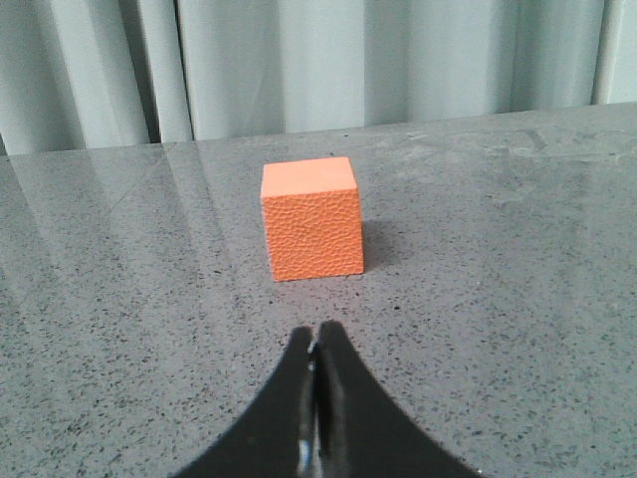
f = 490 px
depth reading for the spot at pixel (369, 158) (metres) ... 0.530
depth reading for the pebbled orange cube at (310, 219) (metres) ... 0.297
depth reading for the spot at pixel (428, 111) (metres) ... 0.661
depth reading for the spot at pixel (197, 336) (metres) ... 0.271
